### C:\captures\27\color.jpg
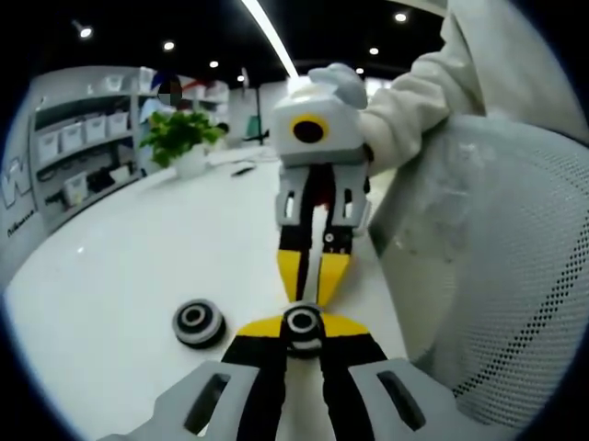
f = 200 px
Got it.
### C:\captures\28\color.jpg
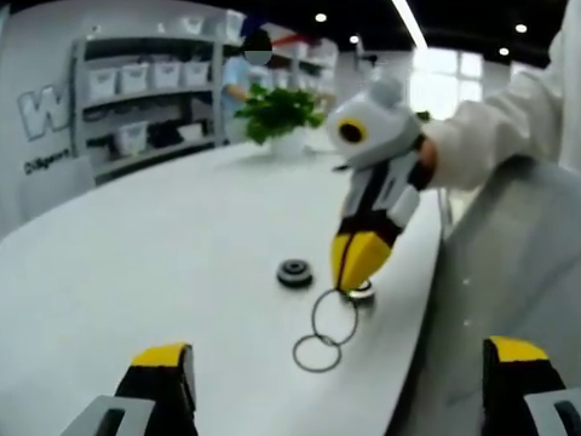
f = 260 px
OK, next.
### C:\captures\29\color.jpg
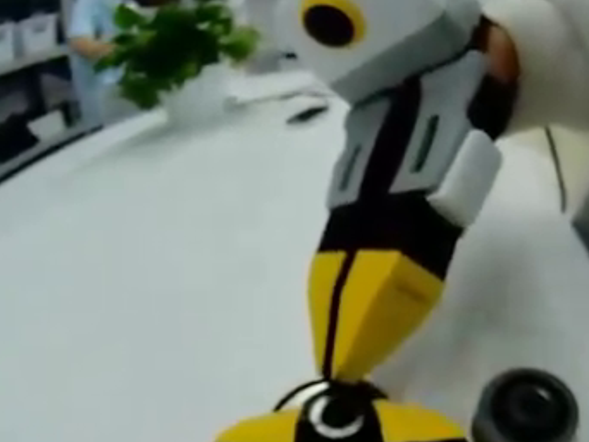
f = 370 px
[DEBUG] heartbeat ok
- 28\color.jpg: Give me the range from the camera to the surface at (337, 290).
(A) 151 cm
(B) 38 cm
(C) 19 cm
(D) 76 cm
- (C)
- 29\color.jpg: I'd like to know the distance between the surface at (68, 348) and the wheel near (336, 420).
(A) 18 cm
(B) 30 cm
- (A)
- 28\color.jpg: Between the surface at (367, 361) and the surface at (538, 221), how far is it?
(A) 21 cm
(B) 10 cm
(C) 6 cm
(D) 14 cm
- (A)
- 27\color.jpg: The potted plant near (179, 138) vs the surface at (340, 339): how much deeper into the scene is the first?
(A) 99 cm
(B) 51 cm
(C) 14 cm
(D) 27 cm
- (B)
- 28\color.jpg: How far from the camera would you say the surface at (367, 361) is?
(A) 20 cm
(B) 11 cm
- (A)
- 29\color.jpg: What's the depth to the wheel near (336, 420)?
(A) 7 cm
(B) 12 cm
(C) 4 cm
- (B)
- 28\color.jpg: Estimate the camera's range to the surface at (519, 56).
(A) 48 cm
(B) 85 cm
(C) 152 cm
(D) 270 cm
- (D)
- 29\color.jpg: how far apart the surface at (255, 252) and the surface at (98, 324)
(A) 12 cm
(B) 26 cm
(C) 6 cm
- (A)
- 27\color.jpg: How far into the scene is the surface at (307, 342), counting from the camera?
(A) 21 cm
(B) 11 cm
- (B)
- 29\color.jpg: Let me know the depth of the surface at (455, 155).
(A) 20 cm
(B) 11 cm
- (B)
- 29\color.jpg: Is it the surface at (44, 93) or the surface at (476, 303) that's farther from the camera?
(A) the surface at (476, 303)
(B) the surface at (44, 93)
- (B)
